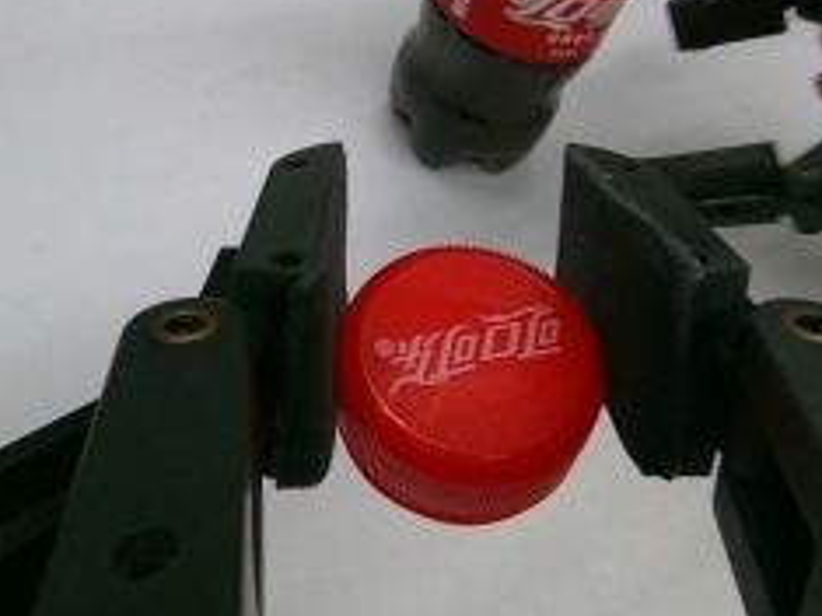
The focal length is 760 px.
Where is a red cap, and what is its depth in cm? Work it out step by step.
Location: (466, 383)
Opposite edges: (472, 246), (472, 523)
Span in pixels = 523 - 246 = 277 px
True span ≈ 3.2 cm
Depth = focal length · true span / span in pixels = 760 · 3.2 / 277 = 8.8 cm
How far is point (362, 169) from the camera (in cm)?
27.3
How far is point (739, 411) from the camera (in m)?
0.076
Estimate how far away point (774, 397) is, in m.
0.067
